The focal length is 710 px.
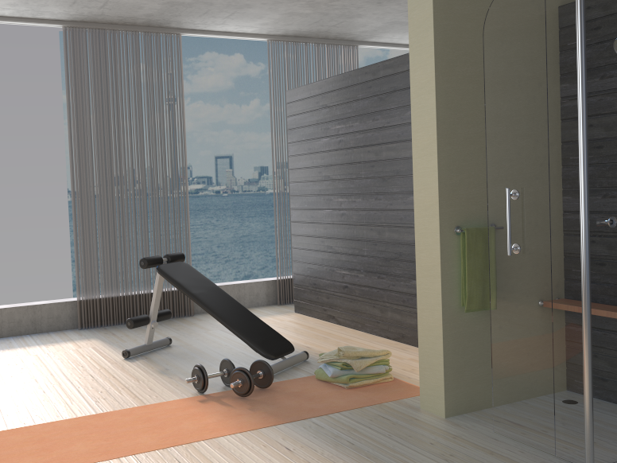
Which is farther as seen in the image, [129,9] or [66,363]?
[129,9]

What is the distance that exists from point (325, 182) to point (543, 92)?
3.33 m

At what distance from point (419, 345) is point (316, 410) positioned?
655 mm

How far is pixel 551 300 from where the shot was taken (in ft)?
9.97

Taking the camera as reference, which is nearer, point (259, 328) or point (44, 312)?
point (259, 328)

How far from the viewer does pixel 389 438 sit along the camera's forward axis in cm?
338

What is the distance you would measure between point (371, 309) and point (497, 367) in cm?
241

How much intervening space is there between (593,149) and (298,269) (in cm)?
413

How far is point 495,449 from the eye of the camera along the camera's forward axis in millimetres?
3209

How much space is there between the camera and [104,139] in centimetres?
639

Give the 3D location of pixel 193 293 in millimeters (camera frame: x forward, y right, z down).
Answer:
(4895, -803, 436)

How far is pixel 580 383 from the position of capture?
2941 mm

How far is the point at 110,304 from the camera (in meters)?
6.44

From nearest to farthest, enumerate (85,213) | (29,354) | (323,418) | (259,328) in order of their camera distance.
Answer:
(323,418), (259,328), (29,354), (85,213)

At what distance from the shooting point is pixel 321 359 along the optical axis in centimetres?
441

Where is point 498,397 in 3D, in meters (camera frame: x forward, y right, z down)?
(3.35, 0.88, 0.77)

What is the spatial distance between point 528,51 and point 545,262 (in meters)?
0.91

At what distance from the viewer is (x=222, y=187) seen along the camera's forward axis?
3597 cm

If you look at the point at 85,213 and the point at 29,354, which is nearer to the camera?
the point at 29,354

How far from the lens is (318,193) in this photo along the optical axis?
634 centimetres

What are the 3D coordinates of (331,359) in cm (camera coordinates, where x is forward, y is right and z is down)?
(432, 14, 78)

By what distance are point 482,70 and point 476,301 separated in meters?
1.19

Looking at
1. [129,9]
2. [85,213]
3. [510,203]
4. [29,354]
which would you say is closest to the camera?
[510,203]
